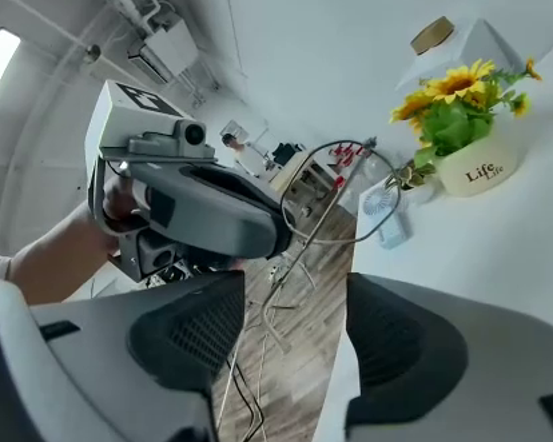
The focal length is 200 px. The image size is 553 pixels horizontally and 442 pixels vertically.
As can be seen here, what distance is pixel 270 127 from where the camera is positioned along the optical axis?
4735 mm

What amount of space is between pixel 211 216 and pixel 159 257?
80 millimetres

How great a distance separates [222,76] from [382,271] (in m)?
4.77

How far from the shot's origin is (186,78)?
3.18m

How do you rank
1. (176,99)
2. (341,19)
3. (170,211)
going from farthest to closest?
(176,99)
(341,19)
(170,211)

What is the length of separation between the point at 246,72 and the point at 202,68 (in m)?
1.78

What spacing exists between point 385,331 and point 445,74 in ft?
2.27

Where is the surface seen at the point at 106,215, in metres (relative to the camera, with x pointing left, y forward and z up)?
(0.128, 0.131, -0.002)

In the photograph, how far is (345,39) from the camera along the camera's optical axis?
0.83 meters

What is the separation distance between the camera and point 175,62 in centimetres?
227.5

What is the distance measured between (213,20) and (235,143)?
169.4 cm

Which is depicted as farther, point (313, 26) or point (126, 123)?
point (313, 26)

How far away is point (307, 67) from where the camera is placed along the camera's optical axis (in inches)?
54.92

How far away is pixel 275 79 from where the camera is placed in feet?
6.75

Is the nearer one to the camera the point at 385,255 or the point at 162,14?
the point at 385,255

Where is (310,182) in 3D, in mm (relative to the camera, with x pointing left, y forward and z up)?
(-580, 3354, 651)

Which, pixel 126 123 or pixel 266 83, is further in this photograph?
pixel 266 83

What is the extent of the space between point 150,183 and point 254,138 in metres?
5.26

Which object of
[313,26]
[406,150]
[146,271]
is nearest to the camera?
[146,271]

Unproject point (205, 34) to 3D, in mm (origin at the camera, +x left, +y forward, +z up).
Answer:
(1143, 2104, 2675)

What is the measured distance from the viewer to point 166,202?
0.326 feet

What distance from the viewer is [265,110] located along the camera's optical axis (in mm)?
3624

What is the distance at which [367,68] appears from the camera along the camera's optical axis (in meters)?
0.94
